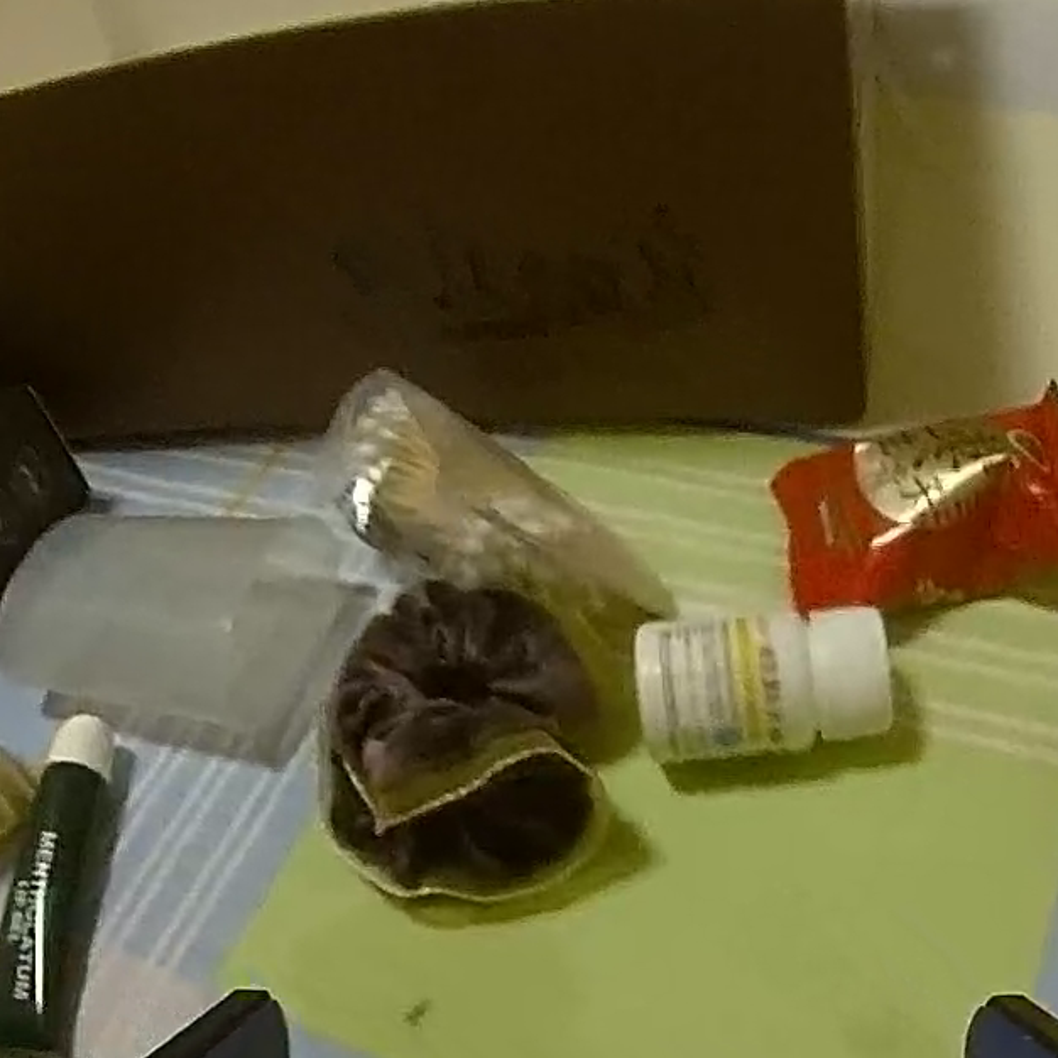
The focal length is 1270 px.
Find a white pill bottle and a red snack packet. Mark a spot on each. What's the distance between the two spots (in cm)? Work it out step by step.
White pill bottle: at (727, 688), depth ~ 23.3 cm
Red snack packet: at (925, 512), depth ~ 25.1 cm
Offset in the image plane ~ 5.6 cm
Depth offset = 25.1 - 23.3 = 1.8 cm
Distance = sqrt(offset in the image plane**2 + depth offset**2) = sqrt(5.6**2 + 1.8**2) = 5.9 cm
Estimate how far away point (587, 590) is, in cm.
25.3
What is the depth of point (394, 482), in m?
0.265
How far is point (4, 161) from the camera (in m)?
0.260
